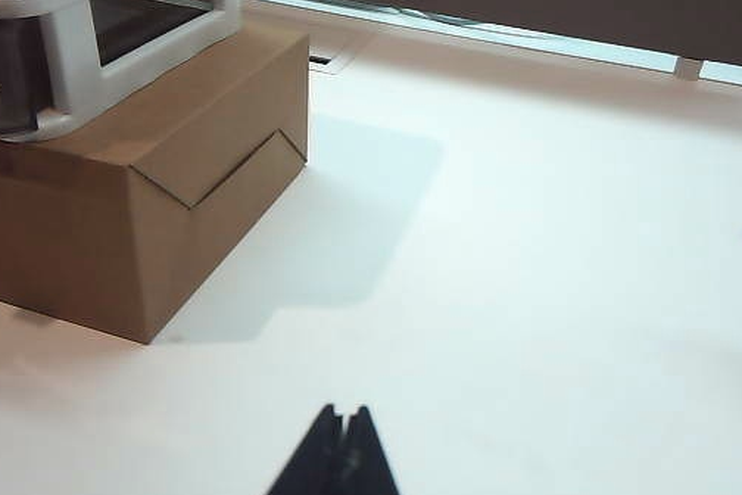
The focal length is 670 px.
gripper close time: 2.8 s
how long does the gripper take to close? 2.8 seconds
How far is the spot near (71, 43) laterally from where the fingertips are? left: 12.3 cm
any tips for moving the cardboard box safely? take the thing on top off first
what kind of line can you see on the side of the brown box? there's a dark angled line on it that looks like the edge of a folded flap.
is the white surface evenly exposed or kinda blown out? it's pretty washed out, with much of the white surface looking overexposed.
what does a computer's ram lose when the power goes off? the data stored in it
